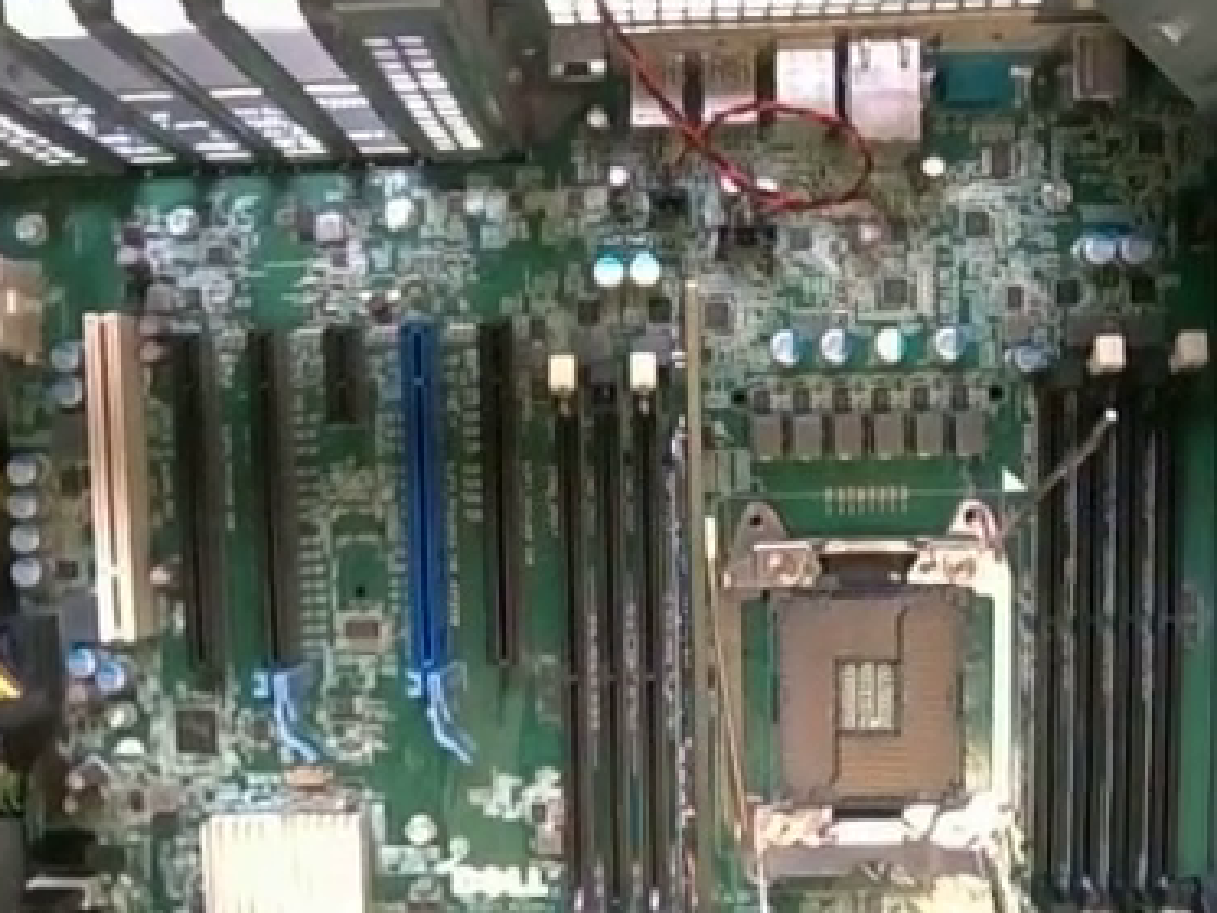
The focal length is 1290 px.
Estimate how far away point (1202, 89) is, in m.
0.272
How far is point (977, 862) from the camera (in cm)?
33.3
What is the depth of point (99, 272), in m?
0.343
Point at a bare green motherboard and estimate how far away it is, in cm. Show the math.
Position in the image: (461, 679)
Edges: (70, 667), (1209, 589)
Apparent span = √((1209 − 70)² + (667 − 589)²) = 1142 px
Actual span ≈ 30.3 cm
Distance from the camera = focal length × actual span / apparent span = 1290 × 30.3 / 1142 = 34.2 cm
